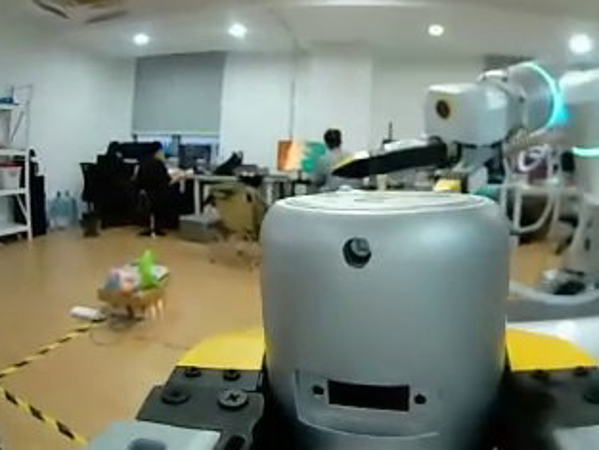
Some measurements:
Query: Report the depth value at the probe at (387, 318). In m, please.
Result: 0.07 metres.
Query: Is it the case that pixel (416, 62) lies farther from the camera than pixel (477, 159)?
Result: Yes.
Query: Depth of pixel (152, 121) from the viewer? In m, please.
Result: 5.36 metres.
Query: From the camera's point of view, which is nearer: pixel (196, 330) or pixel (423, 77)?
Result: Pixel (196, 330).
